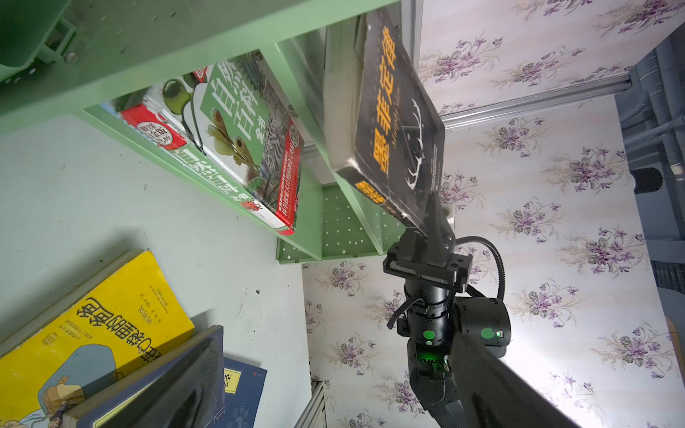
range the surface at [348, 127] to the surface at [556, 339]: 86.7 cm.
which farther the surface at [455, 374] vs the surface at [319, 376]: The surface at [319, 376].
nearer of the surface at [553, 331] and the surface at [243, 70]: The surface at [243, 70].
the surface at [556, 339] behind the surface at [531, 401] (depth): 59.3 cm.
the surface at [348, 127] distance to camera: 14.0 cm.
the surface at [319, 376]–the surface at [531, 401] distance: 90.5 cm.
